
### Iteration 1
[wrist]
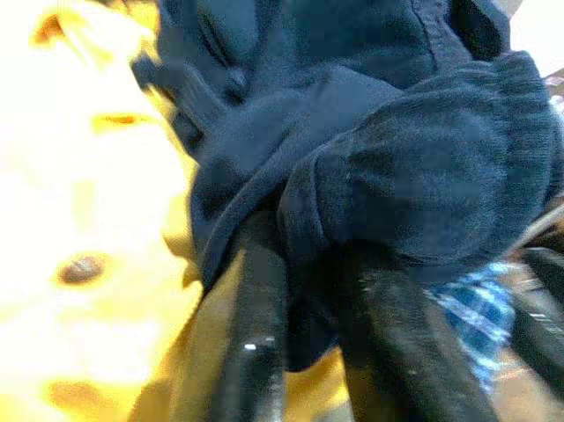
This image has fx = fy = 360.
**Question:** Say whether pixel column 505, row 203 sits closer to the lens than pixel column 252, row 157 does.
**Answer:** Yes.

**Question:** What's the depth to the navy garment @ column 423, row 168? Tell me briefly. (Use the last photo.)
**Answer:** Looks like 66 millimetres.

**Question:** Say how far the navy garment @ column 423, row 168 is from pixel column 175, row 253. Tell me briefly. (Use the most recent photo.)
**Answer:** approx 71 millimetres


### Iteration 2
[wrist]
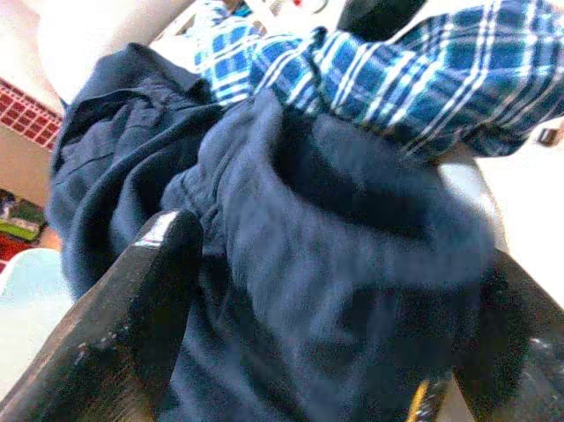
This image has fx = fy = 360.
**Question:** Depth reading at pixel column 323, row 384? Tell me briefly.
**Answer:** I'd estimate 74 millimetres.

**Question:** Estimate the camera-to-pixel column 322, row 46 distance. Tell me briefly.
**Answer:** Roughly 153 millimetres.

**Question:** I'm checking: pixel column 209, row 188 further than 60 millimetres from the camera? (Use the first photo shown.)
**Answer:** Yes.

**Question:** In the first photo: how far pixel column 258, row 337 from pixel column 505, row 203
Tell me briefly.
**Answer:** Roughly 57 millimetres.


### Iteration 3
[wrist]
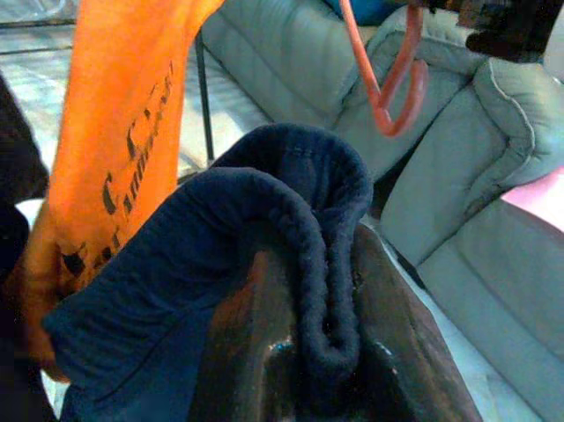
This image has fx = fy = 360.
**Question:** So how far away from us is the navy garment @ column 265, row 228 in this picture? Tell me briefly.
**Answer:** Looks like 80 millimetres.

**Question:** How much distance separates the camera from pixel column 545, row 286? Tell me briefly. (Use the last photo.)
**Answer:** 665 millimetres.

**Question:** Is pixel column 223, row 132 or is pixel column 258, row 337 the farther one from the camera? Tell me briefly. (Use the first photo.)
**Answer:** Pixel column 223, row 132 lies farther out.

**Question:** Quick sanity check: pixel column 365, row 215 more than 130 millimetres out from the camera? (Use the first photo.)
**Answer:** No.

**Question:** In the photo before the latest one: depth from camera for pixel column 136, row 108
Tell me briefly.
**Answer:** Close to 177 millimetres.

